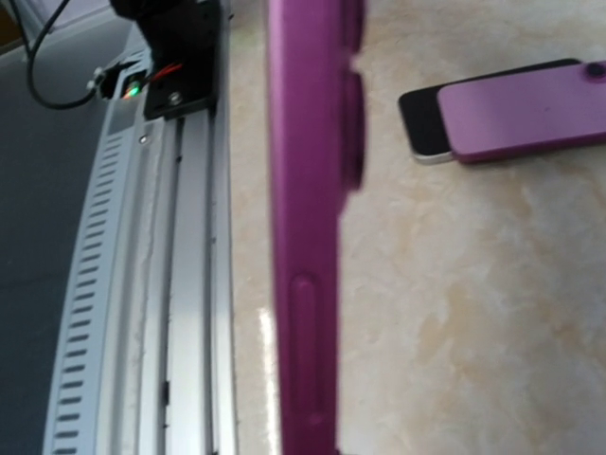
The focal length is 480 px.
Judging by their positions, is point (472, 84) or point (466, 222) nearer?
point (466, 222)

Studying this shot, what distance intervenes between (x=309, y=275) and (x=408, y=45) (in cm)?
39.1

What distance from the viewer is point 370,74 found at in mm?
386

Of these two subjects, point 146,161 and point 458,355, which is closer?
point 458,355

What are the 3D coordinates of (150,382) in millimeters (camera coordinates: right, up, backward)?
(-88, -91, -272)

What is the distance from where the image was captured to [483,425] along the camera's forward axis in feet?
0.70

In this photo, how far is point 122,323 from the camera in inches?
11.83

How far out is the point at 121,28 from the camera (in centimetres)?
56.7

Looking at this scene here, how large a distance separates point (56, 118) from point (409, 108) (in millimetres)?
370

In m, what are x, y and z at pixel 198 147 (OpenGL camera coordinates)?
(-0.081, 0.065, -0.385)

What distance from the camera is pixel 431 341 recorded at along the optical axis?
245 millimetres

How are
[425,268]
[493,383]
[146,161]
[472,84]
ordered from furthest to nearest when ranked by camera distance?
[146,161] > [472,84] > [425,268] > [493,383]

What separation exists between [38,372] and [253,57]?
0.33 metres

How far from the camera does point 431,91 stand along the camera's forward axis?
338 mm

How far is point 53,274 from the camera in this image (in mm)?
344

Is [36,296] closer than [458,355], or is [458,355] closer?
[458,355]

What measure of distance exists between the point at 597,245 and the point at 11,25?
0.80 meters

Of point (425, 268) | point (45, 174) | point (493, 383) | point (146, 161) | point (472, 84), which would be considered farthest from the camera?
point (45, 174)

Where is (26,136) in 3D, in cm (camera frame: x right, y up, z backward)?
(-29.5, 9.8, -47.7)

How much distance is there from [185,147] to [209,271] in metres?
0.13

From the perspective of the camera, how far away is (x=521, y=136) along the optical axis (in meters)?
0.29

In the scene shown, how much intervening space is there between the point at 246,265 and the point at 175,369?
0.254 feet

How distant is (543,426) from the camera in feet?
0.67
